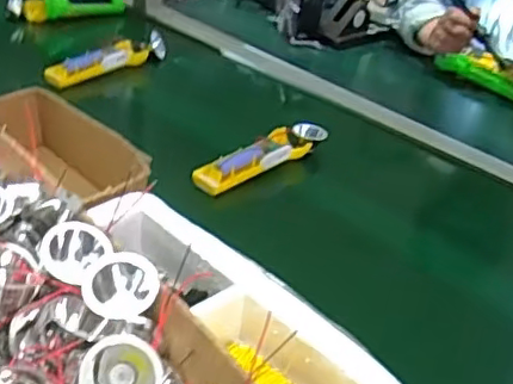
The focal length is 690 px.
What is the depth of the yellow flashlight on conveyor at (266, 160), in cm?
86.5
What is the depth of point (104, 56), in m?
1.041
